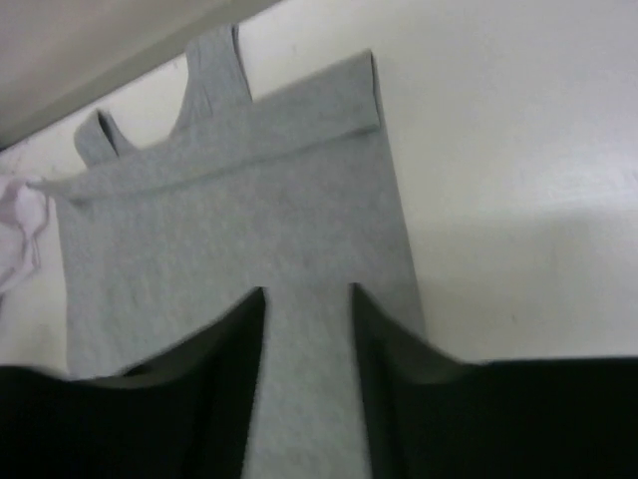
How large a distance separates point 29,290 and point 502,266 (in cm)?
51.6

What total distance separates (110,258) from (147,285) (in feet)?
0.202

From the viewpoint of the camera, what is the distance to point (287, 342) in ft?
0.845

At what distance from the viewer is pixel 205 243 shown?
0.297 metres

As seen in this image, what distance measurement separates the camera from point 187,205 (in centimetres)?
30.7

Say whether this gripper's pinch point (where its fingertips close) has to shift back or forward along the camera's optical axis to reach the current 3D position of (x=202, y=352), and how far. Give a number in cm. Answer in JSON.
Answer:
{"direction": "back", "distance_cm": 6.3}

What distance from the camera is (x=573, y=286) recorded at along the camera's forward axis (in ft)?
0.566

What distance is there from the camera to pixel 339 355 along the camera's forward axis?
0.237 m

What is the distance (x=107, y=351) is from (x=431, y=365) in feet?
1.261

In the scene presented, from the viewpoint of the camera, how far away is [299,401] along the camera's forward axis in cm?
25.3

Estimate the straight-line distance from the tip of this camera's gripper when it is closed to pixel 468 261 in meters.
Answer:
0.092

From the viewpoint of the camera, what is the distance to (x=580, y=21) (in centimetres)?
16.9

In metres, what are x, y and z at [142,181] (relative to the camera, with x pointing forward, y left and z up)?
(0.338, 0.155, 0.054)

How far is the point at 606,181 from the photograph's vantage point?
0.165 meters

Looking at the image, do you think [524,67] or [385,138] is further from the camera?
[385,138]

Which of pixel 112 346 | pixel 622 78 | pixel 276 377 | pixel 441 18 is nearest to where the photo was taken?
pixel 622 78

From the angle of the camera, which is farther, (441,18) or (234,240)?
(234,240)

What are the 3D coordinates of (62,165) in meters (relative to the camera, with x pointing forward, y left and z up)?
(0.412, 0.274, 0.083)

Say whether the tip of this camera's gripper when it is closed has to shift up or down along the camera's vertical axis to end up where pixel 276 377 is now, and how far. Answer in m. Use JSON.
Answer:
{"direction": "down", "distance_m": 0.071}

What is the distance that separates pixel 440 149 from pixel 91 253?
347mm

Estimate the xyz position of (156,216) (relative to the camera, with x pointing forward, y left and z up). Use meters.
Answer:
(0.328, 0.138, 0.023)

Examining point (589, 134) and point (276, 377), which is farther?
point (276, 377)

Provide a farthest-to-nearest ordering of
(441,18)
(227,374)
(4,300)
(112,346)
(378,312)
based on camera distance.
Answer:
(4,300)
(112,346)
(441,18)
(378,312)
(227,374)

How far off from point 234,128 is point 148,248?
0.135 m

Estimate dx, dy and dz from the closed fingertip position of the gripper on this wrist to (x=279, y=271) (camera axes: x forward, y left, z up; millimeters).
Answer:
(111, 22, 0)

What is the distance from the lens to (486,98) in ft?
0.624

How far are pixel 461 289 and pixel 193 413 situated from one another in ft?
0.531
